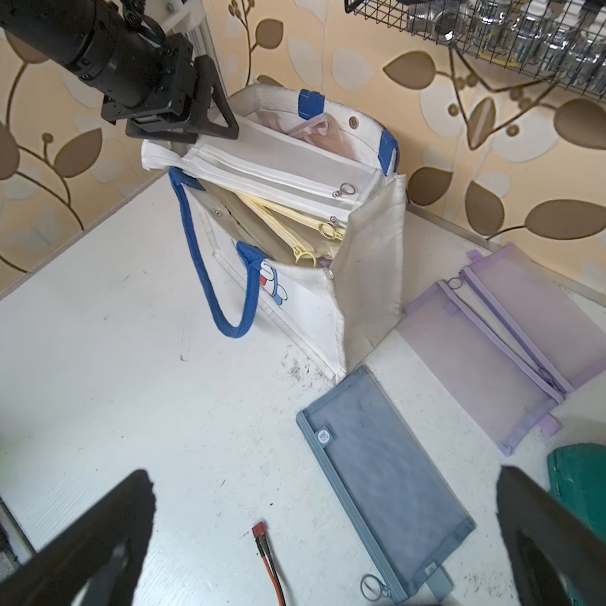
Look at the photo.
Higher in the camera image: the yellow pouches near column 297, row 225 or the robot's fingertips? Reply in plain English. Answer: In the camera image, the yellow pouches near column 297, row 225 appears higher than the robot's fingertips.
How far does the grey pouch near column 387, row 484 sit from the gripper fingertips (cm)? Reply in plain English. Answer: The distance from the fingertips to the grey pouch near column 387, row 484 is 37.8cm.
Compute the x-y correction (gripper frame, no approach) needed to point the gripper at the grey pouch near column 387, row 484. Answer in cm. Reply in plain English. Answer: The alignment correction needed for the grey pouch near column 387, row 484 in the end effector's frame is 8.4cm right and 29.5cm down.
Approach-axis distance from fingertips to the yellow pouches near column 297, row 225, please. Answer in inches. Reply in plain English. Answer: The along-axis distance from the fingertips to the yellow pouches near column 297, row 225 works out to 12.0in.
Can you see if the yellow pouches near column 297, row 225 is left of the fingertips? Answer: Yes.
